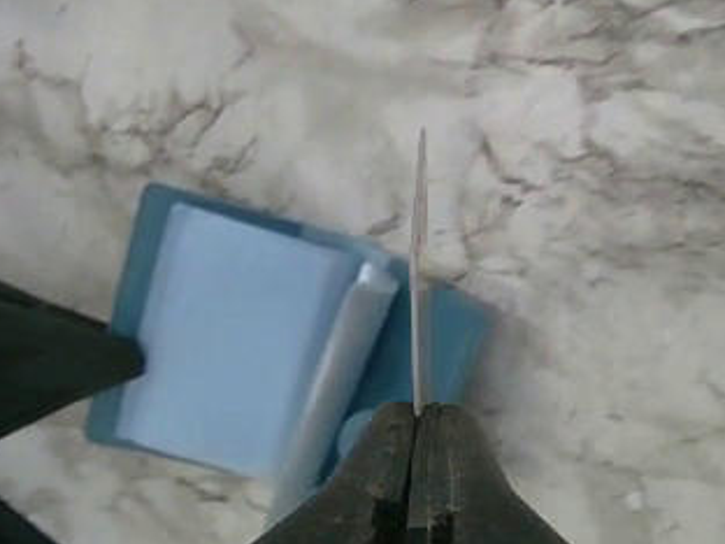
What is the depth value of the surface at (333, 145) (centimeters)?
It's about 38.7 centimeters away.
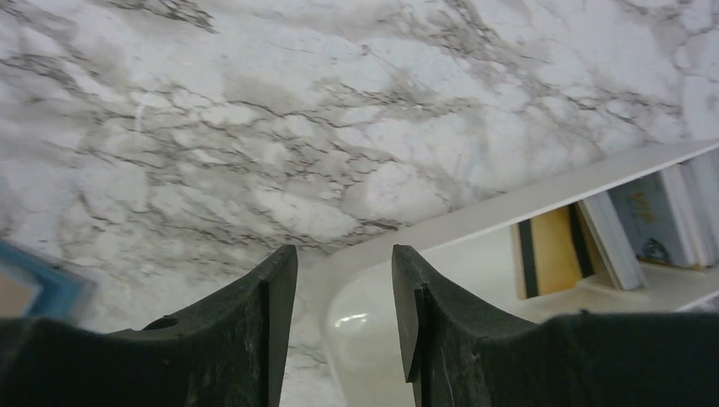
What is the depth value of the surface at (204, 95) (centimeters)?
It's about 24.1 centimeters away.
